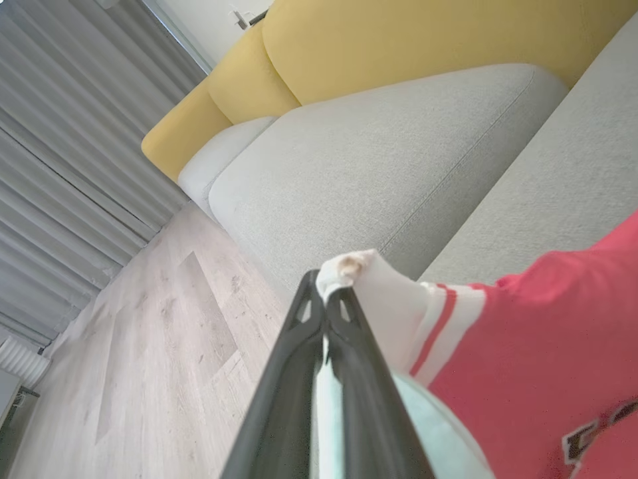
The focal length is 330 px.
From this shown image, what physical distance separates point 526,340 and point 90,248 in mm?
3620

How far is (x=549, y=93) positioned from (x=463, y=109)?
13.5cm

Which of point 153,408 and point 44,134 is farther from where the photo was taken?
point 44,134

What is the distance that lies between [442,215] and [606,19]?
1.417 feet

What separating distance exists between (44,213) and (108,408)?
2.248 metres

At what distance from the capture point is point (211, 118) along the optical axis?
2.403 metres

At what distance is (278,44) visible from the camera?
1.212m

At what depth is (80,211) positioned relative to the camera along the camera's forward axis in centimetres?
290.3

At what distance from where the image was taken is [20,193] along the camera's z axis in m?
2.684

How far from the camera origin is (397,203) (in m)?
0.471

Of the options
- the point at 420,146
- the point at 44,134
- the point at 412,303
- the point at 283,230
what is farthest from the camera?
the point at 44,134

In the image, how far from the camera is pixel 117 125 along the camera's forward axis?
289.0 centimetres

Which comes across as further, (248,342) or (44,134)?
(44,134)

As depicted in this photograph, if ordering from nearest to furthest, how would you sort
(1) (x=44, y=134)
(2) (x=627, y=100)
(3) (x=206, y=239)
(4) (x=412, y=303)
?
(4) (x=412, y=303), (2) (x=627, y=100), (3) (x=206, y=239), (1) (x=44, y=134)

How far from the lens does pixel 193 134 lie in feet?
7.915

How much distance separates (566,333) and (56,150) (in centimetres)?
357.4

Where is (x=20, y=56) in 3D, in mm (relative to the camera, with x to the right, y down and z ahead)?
(-2325, -1433, 2494)

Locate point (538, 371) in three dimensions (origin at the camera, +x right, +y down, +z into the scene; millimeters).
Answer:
(82, 49, 116)

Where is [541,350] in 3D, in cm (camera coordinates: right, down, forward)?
(8.1, 4.0, 11.3)

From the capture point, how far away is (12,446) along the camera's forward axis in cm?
179.5

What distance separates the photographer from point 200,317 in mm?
1412

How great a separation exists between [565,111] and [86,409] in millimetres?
2050

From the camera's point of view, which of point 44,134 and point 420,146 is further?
point 44,134
